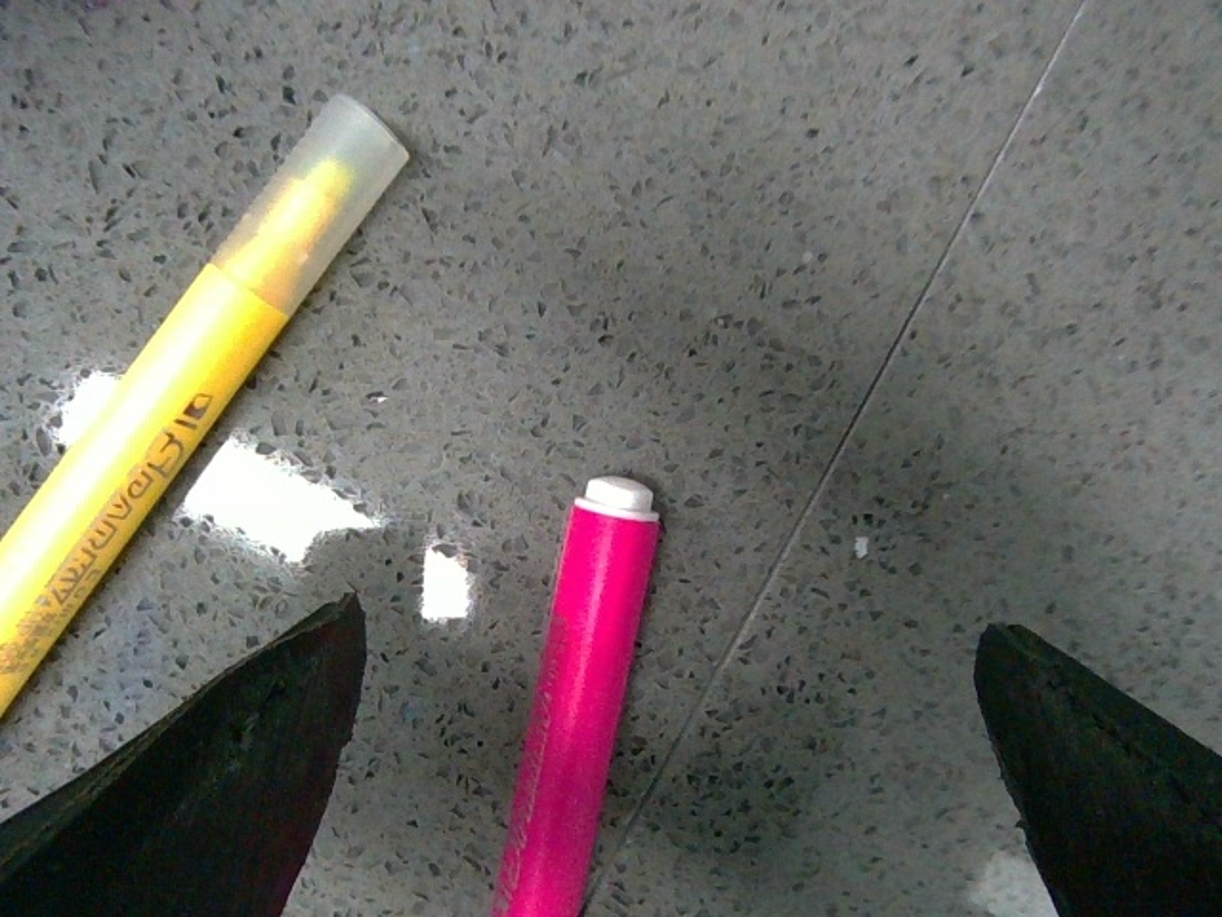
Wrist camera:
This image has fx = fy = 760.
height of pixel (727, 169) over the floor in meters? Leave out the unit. 0.000
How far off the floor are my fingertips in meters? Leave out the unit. 0.039
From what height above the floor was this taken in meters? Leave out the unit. 0.136
